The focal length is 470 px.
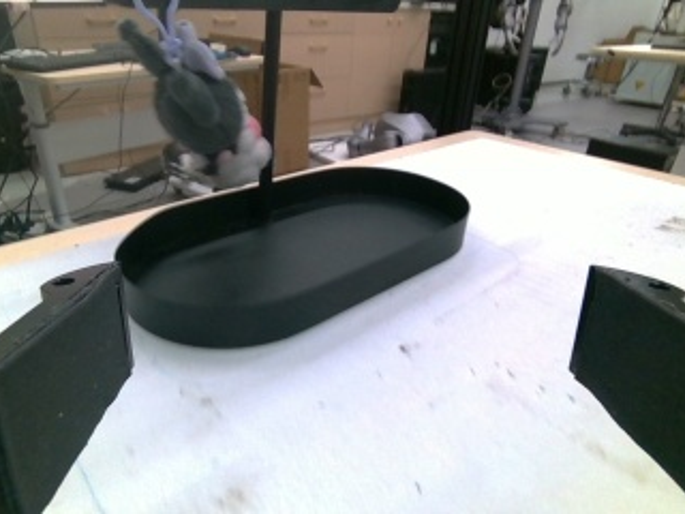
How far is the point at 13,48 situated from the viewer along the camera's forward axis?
1.374m

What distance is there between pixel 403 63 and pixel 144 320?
347.9cm

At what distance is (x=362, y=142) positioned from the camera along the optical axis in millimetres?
2650

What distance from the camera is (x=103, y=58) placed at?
1.348m

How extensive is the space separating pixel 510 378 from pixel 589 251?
197 millimetres

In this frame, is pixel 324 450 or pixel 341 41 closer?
pixel 324 450

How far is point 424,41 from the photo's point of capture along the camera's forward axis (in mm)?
3443

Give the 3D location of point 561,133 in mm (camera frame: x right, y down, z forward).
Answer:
(1600, -903, 3539)

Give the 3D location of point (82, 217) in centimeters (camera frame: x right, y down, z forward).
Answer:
(-110.6, -16.8, 188.5)

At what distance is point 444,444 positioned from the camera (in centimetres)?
21.7

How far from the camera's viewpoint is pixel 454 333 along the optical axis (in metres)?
0.293

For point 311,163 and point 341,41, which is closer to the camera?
point 311,163

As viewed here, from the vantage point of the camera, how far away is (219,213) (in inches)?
14.93

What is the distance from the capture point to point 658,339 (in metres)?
0.077

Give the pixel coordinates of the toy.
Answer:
(202,101)

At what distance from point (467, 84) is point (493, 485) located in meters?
2.199

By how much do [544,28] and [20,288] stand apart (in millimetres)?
4416

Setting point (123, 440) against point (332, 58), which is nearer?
point (123, 440)

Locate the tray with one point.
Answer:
(300, 283)
